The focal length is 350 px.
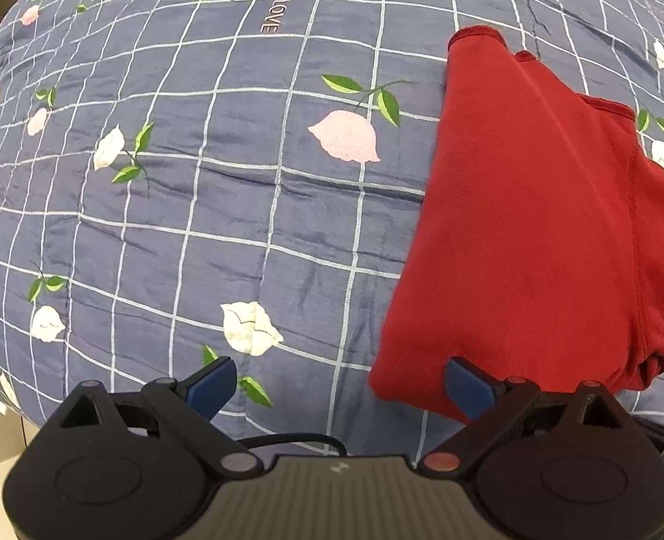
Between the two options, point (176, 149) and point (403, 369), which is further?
point (176, 149)

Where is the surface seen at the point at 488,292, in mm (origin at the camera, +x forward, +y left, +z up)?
(174, -85, -12)

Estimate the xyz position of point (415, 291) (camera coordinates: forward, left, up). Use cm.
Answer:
(18.5, -4.6, -1.2)

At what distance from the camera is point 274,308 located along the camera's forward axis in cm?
24.8

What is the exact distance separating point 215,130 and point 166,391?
240 millimetres

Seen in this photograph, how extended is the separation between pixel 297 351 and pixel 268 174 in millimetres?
135

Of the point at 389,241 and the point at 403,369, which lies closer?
the point at 403,369

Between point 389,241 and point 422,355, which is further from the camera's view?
point 389,241

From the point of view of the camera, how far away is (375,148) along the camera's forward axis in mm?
246

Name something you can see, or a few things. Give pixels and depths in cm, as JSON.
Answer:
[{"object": "blue flowered quilt", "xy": [244, 211], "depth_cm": 25.9}, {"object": "red garment", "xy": [532, 234], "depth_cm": 17.7}]

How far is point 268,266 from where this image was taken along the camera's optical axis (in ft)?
0.827

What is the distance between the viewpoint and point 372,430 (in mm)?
230

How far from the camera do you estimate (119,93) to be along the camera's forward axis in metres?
0.285

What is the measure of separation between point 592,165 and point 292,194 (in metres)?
0.238

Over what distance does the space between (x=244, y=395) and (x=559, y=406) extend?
0.717 feet

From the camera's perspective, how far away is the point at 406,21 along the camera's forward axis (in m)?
0.254

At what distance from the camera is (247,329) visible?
24.8cm

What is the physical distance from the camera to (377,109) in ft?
0.813
